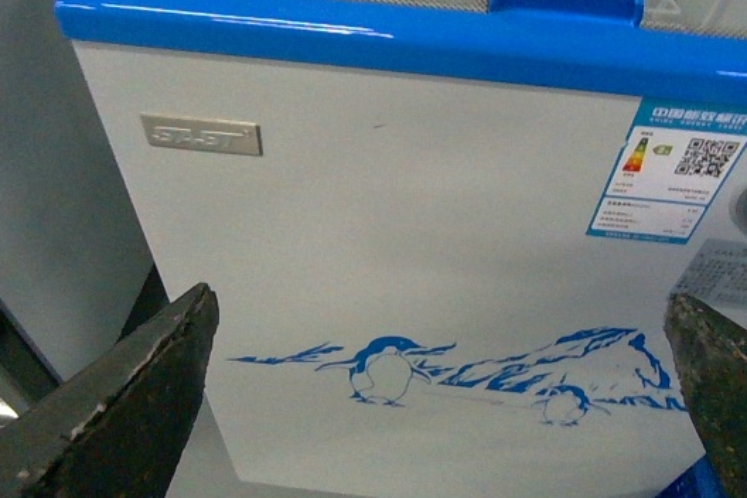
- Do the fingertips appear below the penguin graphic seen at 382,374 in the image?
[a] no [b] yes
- [a] no
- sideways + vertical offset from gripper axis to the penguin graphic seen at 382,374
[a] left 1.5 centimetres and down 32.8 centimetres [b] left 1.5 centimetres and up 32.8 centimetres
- [a] left 1.5 centimetres and down 32.8 centimetres
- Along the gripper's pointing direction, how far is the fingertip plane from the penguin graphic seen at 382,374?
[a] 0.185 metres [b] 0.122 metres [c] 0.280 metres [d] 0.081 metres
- [c] 0.280 metres
